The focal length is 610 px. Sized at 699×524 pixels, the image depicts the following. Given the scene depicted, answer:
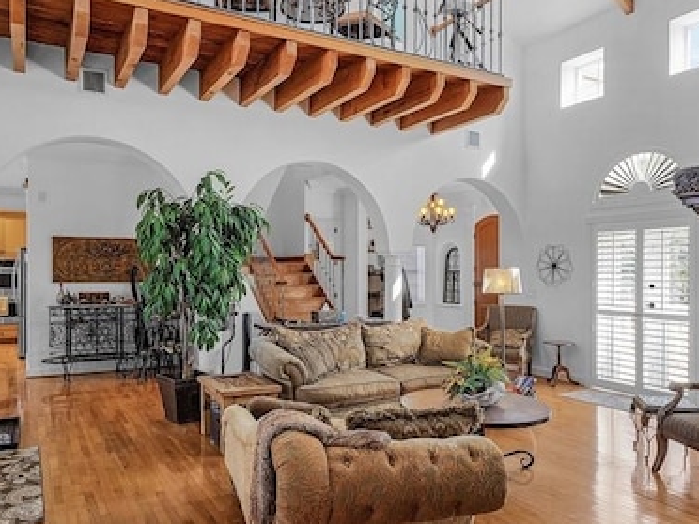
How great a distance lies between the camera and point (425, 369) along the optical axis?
597 centimetres

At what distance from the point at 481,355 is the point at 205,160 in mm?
3455

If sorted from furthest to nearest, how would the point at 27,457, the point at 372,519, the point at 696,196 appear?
1. the point at 27,457
2. the point at 372,519
3. the point at 696,196

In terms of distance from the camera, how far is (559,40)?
813cm

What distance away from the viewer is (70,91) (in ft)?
18.3

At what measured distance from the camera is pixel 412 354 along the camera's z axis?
6268 millimetres

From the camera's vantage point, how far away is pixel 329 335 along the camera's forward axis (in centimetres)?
585

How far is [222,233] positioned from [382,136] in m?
2.64

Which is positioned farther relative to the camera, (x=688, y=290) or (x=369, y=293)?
(x=369, y=293)

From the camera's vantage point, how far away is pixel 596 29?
25.0ft

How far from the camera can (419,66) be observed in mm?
6006

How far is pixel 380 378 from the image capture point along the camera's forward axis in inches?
218

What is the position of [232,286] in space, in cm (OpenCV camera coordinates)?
(-112, 24, 574)

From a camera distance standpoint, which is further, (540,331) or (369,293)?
(369,293)

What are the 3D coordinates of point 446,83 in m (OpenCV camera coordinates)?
(1.02, -1.88, 6.52)

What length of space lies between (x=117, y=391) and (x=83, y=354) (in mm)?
1609

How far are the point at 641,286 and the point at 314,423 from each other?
580cm

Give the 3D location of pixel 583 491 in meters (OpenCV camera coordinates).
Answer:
(1.56, 1.53, 4.05)

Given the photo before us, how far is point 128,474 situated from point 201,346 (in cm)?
160

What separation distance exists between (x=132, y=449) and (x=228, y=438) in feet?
6.45

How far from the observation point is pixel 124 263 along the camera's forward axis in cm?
935

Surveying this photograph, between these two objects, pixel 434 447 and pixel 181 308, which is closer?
pixel 434 447

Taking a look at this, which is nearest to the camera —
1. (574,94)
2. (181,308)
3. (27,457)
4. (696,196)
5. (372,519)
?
(696,196)
